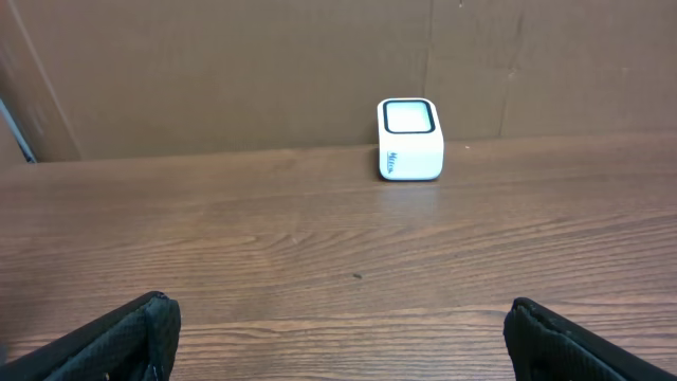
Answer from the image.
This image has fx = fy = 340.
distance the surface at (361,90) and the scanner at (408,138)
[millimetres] 158 millimetres
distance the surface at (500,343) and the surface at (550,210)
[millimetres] 225 millimetres
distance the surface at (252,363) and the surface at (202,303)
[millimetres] 86 millimetres
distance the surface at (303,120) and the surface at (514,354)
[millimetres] 564 millimetres
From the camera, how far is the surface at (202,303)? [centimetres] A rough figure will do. Roughly 32 centimetres from the viewpoint.
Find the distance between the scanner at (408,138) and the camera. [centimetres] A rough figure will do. Its depth is about 48 centimetres.
